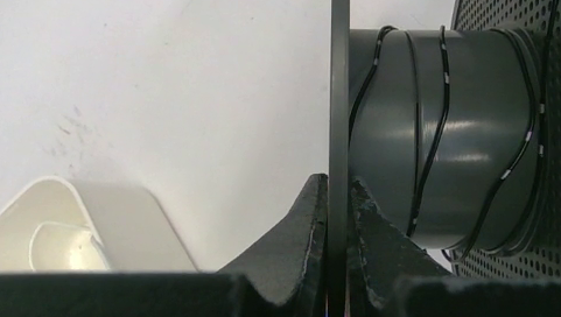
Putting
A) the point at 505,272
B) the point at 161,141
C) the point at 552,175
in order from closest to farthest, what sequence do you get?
the point at 552,175
the point at 505,272
the point at 161,141

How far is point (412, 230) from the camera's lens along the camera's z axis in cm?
16.3

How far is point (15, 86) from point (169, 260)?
0.248m

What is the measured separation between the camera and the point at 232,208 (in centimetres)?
37.0

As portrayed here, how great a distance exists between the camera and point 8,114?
1.584ft

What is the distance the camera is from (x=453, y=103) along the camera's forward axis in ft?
0.503

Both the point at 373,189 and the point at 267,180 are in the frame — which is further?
the point at 267,180

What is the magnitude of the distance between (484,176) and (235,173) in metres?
0.239

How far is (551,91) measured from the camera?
0.463 feet

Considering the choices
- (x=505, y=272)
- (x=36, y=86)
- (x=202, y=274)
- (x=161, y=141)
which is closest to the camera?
(x=202, y=274)

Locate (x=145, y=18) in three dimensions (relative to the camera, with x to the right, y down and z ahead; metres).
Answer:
(-0.110, -0.117, 0.429)

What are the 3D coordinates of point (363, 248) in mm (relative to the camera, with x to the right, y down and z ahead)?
(15, 16, 90)

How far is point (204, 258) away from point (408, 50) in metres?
0.255

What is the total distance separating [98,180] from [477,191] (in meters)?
0.341

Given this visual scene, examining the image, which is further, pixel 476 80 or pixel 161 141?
pixel 161 141

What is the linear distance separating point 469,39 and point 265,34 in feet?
0.754

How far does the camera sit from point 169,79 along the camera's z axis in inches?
16.11

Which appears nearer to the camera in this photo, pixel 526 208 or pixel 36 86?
pixel 526 208

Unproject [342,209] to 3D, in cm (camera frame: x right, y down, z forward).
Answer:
(1.3, 1.1, 10.8)

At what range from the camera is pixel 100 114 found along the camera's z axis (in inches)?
17.13

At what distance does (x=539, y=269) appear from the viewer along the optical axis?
0.483ft

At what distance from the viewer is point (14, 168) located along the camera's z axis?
1.544 feet

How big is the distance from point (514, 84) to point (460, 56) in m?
0.020
